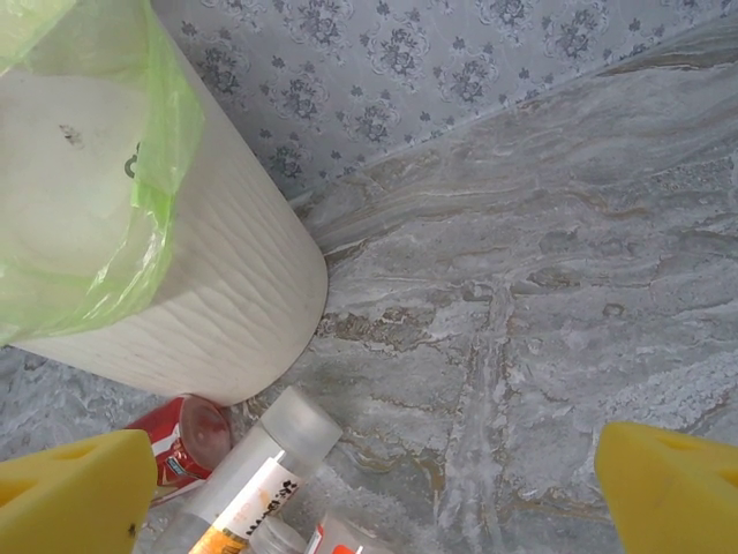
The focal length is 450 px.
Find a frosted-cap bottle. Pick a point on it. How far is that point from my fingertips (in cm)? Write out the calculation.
Where the fingertips would meet: at (375, 448), depth ≈ 9.3 cm
Frosted-cap bottle: at (260, 473), depth ≈ 32.0 cm
Ahead = object depth - fingertip depth = 32.0 - 9.3 = 22.7 cm
Right of the fingertips ≈ -8.0 cm
Down from the fingertips ≈ 10.5 cm
Total distance = √(ahead² + right² + down²) = √(22.7² + (-8.0)² + 10.5²) = 26.3 cm
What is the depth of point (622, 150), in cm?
40.5
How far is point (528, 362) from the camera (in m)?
0.337
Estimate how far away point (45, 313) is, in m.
0.215
